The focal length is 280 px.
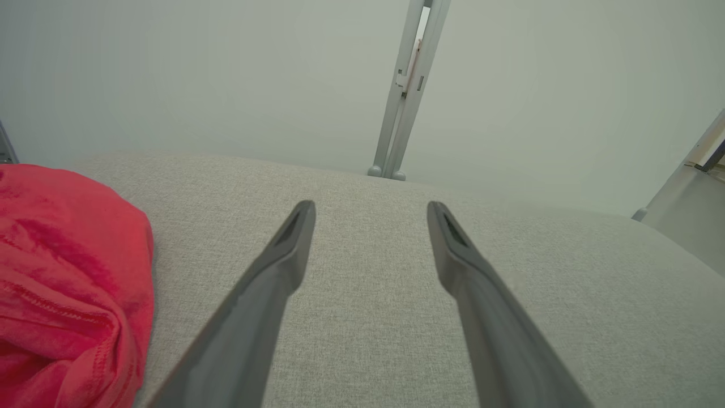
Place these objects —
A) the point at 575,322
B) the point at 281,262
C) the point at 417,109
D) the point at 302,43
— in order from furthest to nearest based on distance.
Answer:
the point at 417,109 > the point at 302,43 > the point at 575,322 > the point at 281,262

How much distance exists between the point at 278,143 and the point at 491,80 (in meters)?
0.568

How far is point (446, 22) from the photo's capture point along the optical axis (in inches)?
24.18

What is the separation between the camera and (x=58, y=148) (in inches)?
27.54

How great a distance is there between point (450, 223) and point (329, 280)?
19.3 cm

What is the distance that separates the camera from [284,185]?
0.389 m

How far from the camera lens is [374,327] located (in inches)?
9.08

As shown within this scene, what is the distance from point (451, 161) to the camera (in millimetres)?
798

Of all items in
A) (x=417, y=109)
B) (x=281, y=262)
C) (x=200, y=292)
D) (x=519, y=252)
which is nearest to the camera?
(x=281, y=262)

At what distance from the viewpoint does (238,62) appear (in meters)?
0.634

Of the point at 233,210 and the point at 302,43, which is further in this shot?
the point at 302,43

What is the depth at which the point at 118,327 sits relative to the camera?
15.7 centimetres

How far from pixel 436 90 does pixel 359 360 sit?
647 millimetres

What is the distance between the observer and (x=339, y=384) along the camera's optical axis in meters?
0.193

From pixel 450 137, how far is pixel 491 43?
0.240 metres

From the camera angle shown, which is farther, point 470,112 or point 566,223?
point 470,112

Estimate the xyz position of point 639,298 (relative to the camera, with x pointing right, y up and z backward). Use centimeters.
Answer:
(34.6, -13.0, -32.8)

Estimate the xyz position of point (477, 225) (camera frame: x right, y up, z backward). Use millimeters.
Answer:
(163, -44, -390)

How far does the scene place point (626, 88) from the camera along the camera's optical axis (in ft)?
2.328

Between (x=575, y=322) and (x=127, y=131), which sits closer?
(x=575, y=322)

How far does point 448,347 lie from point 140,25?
0.817 m

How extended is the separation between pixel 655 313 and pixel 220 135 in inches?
34.61

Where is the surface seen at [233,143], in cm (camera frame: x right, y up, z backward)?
(-34.0, 13.8, -73.5)
